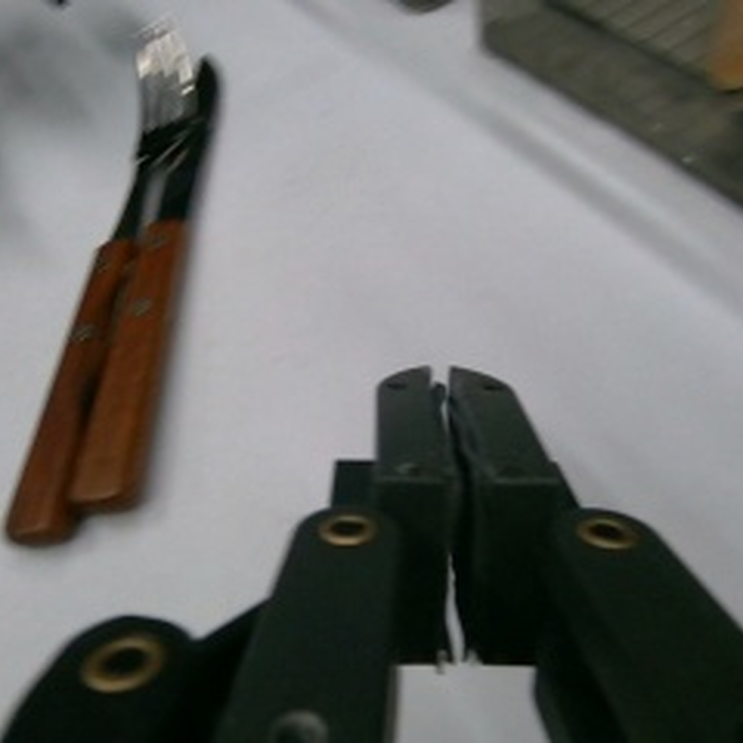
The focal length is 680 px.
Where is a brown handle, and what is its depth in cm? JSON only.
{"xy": [119, 434], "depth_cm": 17.0}
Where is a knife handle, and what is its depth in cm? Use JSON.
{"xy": [41, 518], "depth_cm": 16.2}
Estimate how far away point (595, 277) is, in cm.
18.8
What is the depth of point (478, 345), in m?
0.182
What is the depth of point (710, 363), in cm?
16.8
